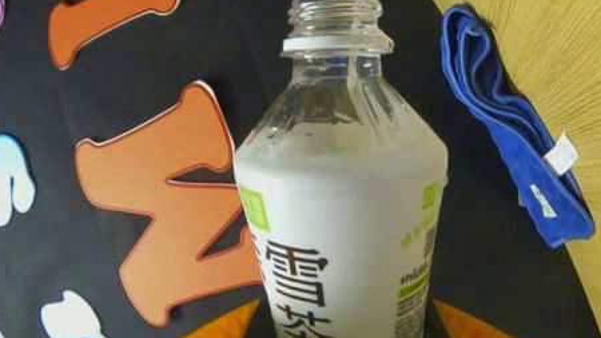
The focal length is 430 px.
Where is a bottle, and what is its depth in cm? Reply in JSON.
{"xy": [338, 156], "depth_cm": 9.0}
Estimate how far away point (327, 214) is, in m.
0.089
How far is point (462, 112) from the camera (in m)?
0.599
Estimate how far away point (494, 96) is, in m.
0.462
